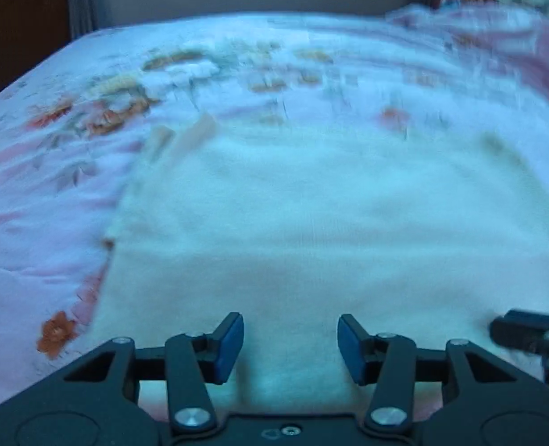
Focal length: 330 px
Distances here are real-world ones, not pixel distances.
| d(pixel column 435, row 85, pixel column 66, row 186) | 21.7 inches. |
| pixel column 66, row 186 z-depth | 11.4 inches. |
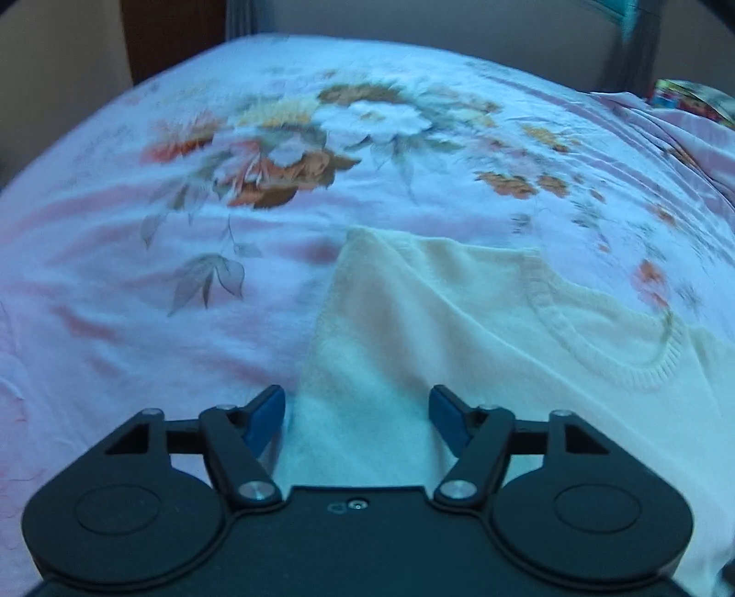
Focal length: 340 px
| d(pixel column 325, row 235, pixel column 530, row 136) | 13.6 inches. |
| pixel column 519, row 225 z-depth | 9.6 inches. |
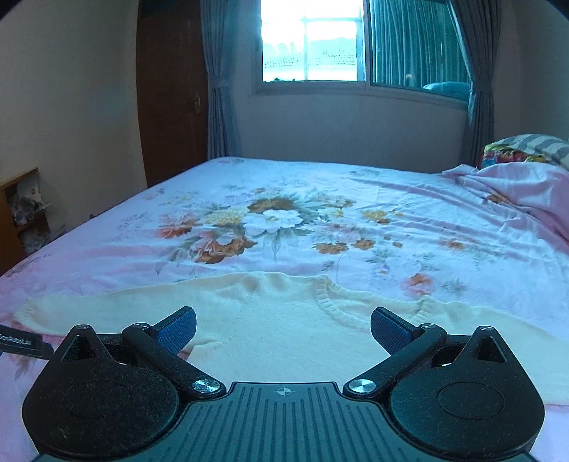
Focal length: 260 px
| d(pixel column 157, row 58, pixel column 330, row 115) | 67.4 inches. |
| pixel column 94, row 102 z-depth | 66.0 inches. |
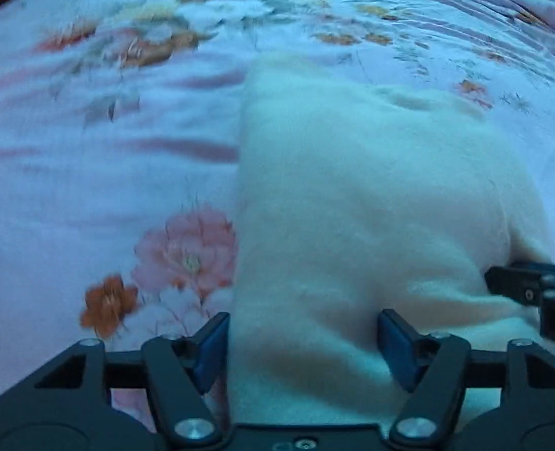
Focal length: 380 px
| d(pixel column 379, row 73, pixel column 70, row 64) | 13.1 inches. |
| pixel column 476, row 309 z-depth | 6.1 inches. |
